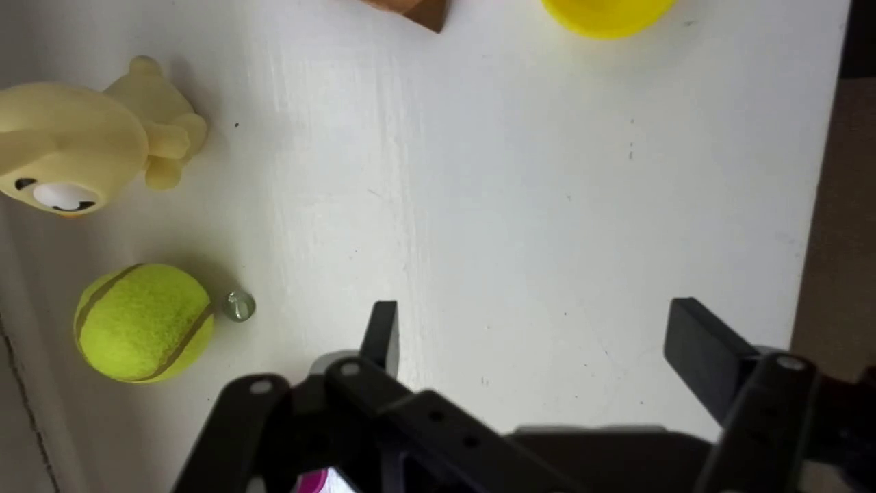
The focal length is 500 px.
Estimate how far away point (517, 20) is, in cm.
22.6
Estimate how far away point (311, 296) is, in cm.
28.5
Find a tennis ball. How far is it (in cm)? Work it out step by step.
Location: (144, 313)
Edge pixels: (143, 264), (143, 383)
Apparent size = 383 − 264 = 119 px
Actual size ≈ 6.0 cm
Distance = focal length × actual size ÷ apparent size = 500 × 6.0 ÷ 119 = 25.2 cm
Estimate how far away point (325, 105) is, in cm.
25.1
